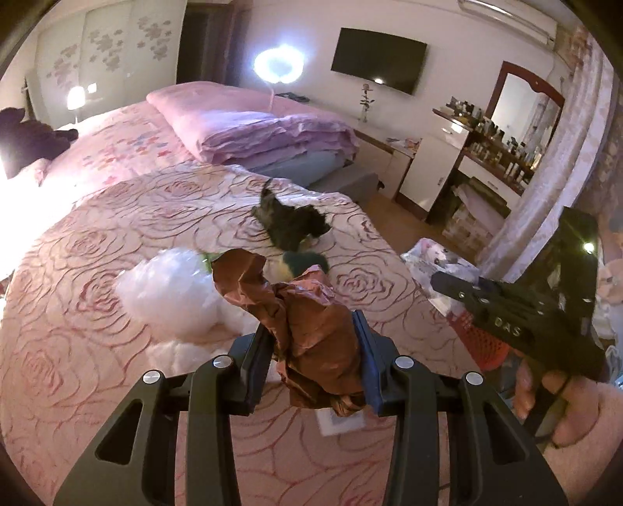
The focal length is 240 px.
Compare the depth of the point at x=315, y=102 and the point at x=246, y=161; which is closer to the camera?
point at x=246, y=161
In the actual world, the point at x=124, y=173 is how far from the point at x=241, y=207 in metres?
0.636
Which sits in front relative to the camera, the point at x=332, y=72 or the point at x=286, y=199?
point at x=286, y=199
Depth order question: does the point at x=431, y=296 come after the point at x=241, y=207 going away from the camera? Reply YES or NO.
NO.
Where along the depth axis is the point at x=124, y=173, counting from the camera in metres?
0.606
